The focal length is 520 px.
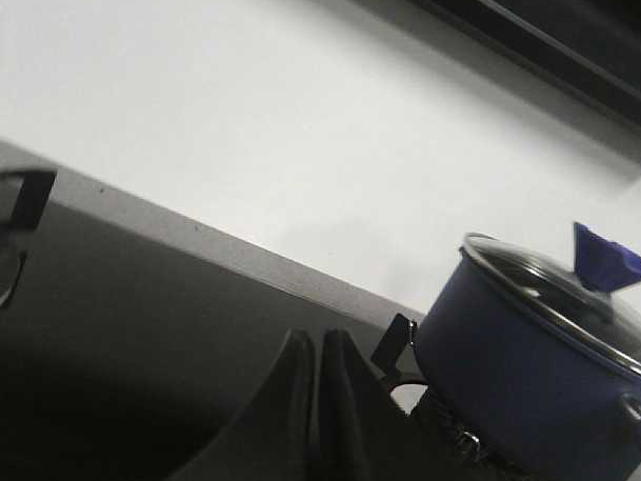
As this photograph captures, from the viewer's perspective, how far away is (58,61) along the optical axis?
0.50m

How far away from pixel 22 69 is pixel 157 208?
182mm

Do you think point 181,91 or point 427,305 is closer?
point 181,91

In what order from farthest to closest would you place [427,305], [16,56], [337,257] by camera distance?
[427,305]
[337,257]
[16,56]

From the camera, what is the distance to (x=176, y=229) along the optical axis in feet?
1.75

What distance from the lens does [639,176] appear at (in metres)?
0.62

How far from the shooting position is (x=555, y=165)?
0.60 m

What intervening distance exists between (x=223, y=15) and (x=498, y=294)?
37.2 centimetres

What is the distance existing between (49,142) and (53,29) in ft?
0.36

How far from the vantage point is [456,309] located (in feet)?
1.11

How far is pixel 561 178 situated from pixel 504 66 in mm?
153

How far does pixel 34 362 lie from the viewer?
298 millimetres

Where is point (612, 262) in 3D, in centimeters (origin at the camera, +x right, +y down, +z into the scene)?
(17.8, 1.3, 32.1)

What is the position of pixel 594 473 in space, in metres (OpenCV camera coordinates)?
(0.154, 0.131, 0.300)

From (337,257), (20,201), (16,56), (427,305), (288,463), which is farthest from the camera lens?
(427,305)

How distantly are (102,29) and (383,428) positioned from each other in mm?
522

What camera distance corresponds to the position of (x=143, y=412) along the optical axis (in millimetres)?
304

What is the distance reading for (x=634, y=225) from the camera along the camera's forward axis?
647mm

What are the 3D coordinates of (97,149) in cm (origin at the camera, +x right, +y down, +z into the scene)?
(-23.0, -9.4, 53.6)

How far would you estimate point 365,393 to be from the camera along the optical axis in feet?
0.28

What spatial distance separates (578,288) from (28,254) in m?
0.38

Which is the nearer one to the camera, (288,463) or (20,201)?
(288,463)
